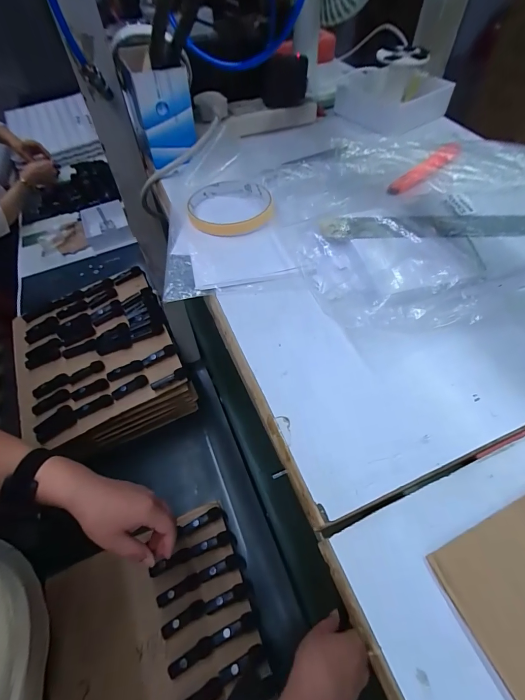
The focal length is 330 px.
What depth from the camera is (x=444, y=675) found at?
14.0cm

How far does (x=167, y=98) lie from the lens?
1.126ft

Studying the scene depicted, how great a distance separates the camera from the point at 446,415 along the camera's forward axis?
0.20 m

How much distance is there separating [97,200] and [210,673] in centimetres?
122.7

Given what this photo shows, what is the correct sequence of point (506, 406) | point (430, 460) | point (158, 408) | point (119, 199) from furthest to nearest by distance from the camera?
point (119, 199), point (158, 408), point (506, 406), point (430, 460)

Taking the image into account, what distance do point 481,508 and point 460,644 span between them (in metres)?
0.06

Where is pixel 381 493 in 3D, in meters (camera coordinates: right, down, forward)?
(0.064, 0.077, 0.178)

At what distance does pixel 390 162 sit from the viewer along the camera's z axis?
362 millimetres

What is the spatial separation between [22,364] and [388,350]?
2.287 ft

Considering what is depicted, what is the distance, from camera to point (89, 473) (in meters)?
0.40

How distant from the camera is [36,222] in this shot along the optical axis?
1.11m

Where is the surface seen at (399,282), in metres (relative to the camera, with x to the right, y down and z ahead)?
(0.100, -0.049, 0.242)

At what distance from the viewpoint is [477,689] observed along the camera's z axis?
0.450 feet

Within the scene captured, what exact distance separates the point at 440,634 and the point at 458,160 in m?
0.42

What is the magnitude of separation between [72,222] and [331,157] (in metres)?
1.01

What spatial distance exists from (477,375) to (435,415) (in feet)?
0.15

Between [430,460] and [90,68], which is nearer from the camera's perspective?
[430,460]

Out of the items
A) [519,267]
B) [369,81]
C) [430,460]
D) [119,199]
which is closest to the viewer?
[430,460]

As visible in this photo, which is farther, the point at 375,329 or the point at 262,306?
the point at 262,306

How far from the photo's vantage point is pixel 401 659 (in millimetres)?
143

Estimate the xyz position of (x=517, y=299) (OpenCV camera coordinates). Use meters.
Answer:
(0.188, -0.037, 0.245)

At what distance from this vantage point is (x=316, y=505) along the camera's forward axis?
0.18 m
